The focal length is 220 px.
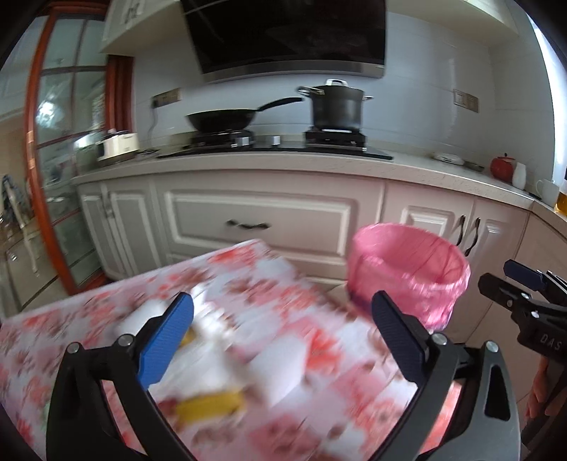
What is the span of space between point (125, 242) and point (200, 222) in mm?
528

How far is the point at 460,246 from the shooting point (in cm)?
49.5

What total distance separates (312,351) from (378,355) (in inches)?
3.59

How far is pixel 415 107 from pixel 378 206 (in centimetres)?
72.4

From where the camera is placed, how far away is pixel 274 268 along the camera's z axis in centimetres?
42.8

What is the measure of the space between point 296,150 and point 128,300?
529 millimetres

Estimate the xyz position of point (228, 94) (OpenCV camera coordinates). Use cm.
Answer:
(-29.1, -74.5, 97.8)

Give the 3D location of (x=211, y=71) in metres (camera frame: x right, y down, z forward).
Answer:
(-0.356, -0.816, 0.834)

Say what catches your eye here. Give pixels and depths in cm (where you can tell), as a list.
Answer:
- pink liner [408, 270]
- yellow scrap [209, 406]: 13.9 cm
- pot [337, 106]: 61.3 cm
- floral cloth [89, 326]
- wok [220, 119]: 71.1 cm

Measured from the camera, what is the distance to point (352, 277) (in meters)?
0.360

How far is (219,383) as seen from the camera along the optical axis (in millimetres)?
165

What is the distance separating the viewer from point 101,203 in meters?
0.794

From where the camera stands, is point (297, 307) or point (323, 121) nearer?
point (297, 307)

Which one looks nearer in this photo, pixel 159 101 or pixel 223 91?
pixel 223 91

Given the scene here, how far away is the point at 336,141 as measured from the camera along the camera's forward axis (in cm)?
66.5

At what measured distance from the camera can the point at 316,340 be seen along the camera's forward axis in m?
0.272

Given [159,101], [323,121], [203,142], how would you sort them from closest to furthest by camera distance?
[323,121] → [203,142] → [159,101]

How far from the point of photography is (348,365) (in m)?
0.232
